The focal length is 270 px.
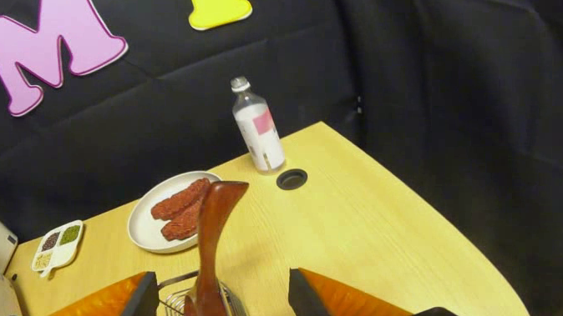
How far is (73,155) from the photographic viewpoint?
1.727 ft

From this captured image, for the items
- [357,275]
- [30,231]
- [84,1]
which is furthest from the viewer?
[30,231]

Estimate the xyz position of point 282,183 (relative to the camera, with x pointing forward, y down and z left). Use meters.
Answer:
(0.474, 0.052, -0.003)

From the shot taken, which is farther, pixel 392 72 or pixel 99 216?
pixel 392 72

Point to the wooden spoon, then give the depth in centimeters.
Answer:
[210,253], 19.8 centimeters

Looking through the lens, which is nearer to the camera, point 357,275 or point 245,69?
point 357,275

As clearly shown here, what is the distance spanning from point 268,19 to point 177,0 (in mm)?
237

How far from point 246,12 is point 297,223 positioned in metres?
0.568

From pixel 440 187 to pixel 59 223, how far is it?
1.178 m

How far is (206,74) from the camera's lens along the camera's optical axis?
1.988ft

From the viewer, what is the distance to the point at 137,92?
54.6 cm

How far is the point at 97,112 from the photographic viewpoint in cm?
51.8

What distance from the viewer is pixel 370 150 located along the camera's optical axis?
0.894 meters

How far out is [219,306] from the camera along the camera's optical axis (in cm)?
19.4

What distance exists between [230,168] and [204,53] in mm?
319

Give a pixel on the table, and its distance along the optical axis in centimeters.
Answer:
(377, 244), 31.9 centimeters

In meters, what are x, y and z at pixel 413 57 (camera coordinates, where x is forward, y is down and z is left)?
(0.608, -0.294, -0.372)

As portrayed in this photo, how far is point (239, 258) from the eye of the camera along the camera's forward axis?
34.9 centimetres

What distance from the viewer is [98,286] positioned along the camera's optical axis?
0.327 meters
